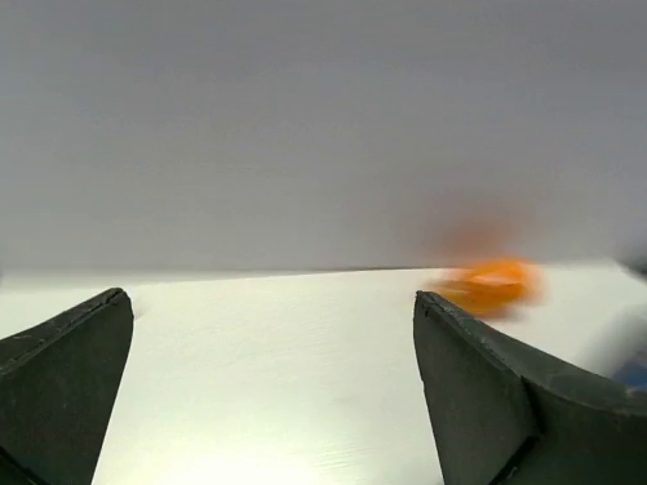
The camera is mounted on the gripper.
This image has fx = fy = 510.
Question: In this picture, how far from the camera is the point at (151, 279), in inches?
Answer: ~23.2 in.

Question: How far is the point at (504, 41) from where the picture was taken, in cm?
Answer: ~43.4 cm.

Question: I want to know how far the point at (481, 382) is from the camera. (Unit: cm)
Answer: ~9.8 cm.

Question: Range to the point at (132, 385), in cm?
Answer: ~52.0 cm.

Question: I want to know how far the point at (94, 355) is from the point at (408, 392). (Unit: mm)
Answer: ~510 mm.

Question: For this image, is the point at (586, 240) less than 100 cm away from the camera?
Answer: Yes.

